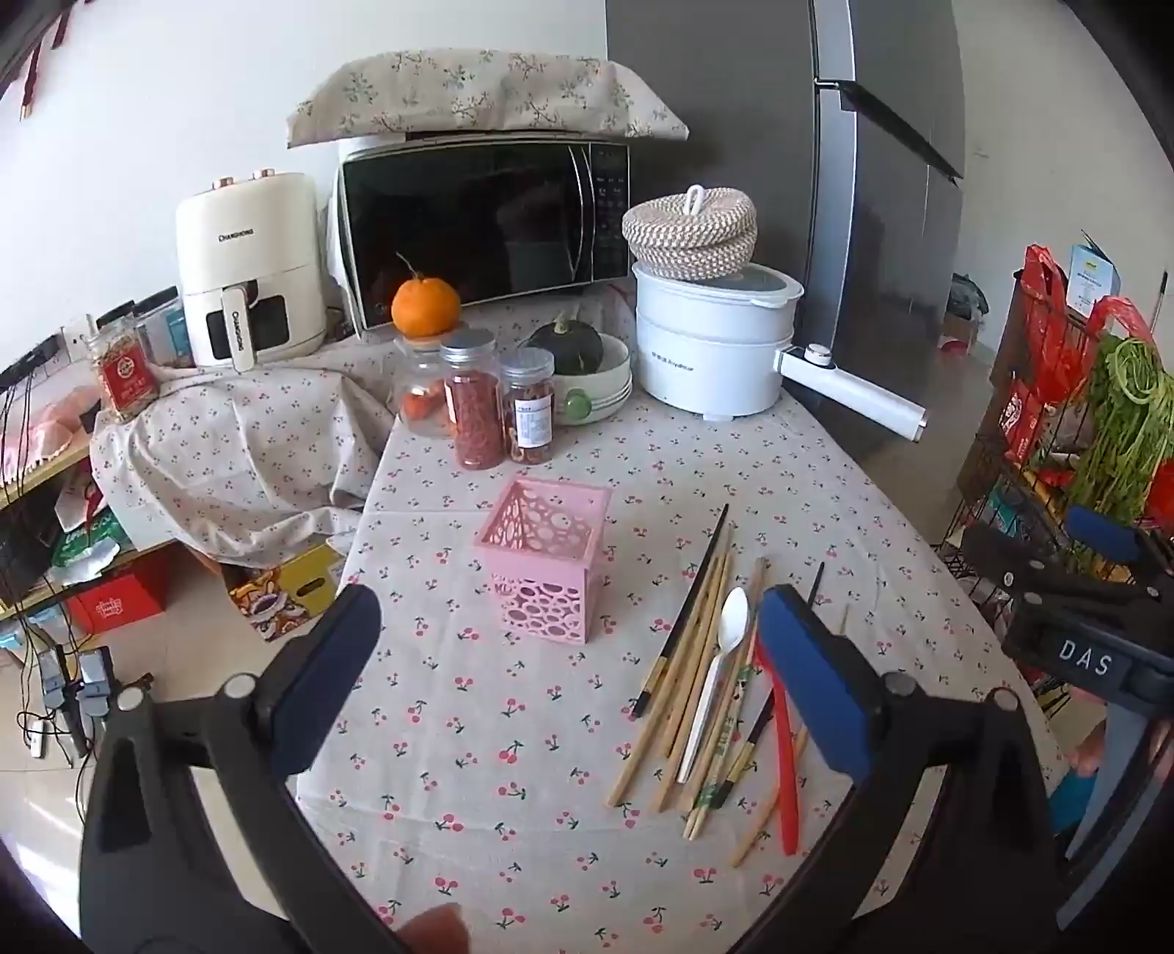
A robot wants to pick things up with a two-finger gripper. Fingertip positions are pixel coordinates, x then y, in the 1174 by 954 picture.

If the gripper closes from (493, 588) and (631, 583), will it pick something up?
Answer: No

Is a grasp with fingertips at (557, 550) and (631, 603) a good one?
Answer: Yes

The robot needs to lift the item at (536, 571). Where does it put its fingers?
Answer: [[478, 561], [604, 591]]

